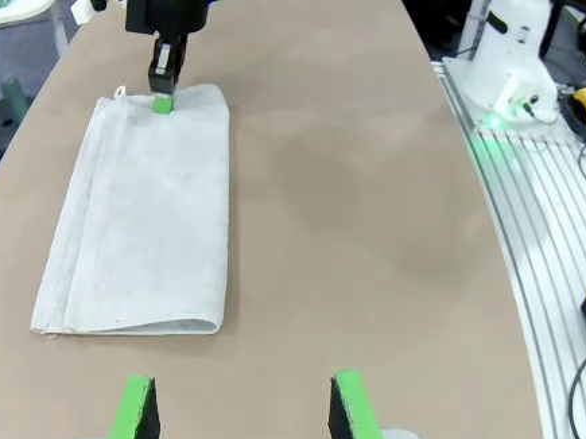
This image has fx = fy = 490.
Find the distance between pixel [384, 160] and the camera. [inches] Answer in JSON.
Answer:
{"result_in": 22.7}
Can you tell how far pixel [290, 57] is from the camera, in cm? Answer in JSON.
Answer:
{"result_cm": 71.8}
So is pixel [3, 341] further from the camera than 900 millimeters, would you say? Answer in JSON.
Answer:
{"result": false}
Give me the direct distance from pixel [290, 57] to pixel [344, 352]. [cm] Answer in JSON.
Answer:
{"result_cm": 47.6}
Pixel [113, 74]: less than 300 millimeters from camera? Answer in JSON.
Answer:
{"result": false}
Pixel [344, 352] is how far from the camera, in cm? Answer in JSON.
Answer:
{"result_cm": 41.2}
